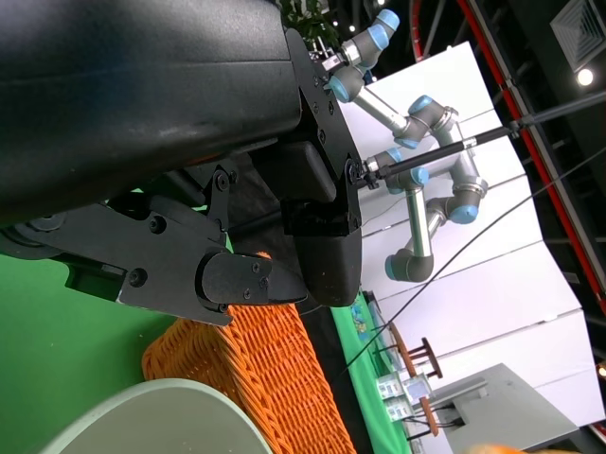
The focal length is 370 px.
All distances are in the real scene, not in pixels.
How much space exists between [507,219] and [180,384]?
2.072m

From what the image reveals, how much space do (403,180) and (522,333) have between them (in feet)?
3.899

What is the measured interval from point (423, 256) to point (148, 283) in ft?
4.807

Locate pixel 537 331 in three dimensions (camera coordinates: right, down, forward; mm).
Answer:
(1216, 553, 1953)

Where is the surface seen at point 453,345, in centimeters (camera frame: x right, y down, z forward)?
(77.9, 63.9, 199.7)

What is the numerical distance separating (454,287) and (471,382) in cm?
64.3

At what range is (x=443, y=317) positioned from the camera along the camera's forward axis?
199.6 centimetres

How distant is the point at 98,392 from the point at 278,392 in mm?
190

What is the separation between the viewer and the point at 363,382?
880mm

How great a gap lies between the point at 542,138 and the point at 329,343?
11.889 ft

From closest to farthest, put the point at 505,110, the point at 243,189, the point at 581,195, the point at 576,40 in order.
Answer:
the point at 243,189, the point at 576,40, the point at 581,195, the point at 505,110

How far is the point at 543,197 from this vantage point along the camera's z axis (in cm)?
403.1

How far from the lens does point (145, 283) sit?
9.9 cm

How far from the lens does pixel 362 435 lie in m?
0.852

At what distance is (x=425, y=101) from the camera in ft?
5.369

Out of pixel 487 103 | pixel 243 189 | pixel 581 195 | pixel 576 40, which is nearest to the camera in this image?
pixel 243 189

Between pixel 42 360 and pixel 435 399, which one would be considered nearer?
pixel 42 360

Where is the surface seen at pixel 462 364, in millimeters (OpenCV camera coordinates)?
(832, 743, 1999)

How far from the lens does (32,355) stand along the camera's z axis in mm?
192

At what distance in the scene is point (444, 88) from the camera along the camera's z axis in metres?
1.935

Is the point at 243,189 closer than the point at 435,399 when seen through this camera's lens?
Yes

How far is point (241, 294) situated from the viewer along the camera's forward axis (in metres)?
0.135

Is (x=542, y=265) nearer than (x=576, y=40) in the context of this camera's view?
Yes
